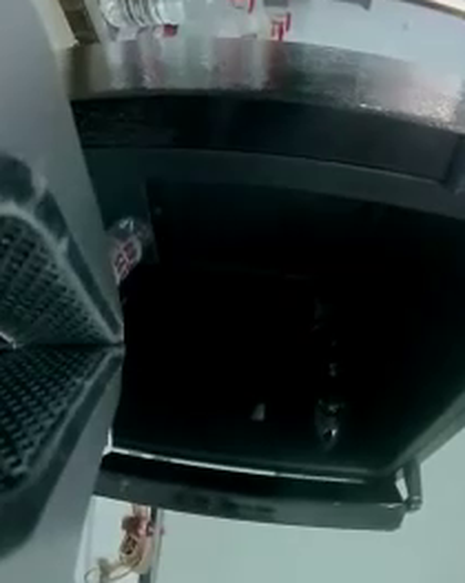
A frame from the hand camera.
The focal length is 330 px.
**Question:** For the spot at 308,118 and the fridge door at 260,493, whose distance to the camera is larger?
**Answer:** The fridge door at 260,493.

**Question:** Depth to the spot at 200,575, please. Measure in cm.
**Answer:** 123.2 centimeters.

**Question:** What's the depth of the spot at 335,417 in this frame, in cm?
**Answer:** 41.4 centimeters.

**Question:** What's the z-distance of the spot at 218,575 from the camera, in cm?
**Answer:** 122.4 centimeters.

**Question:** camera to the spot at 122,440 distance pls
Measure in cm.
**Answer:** 44.2 centimeters.

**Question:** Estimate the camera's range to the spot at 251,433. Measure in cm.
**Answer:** 42.9 centimeters.

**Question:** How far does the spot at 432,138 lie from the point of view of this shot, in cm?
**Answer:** 11.9 centimeters.

